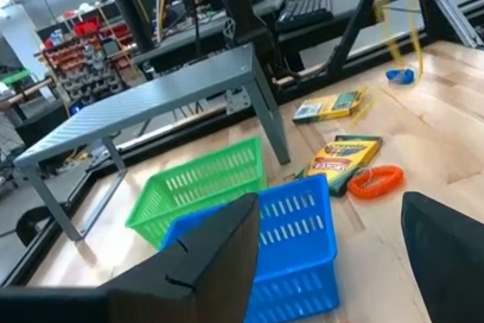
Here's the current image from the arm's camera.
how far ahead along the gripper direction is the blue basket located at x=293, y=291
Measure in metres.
About 0.117 m
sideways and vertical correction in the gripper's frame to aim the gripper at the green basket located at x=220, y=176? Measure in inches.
4.4 in to the left and 6.1 in down
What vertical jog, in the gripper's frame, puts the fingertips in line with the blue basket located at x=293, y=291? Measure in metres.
0.134 m down
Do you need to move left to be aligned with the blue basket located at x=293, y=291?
Yes
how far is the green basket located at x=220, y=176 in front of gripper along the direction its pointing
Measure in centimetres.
About 34.6 cm
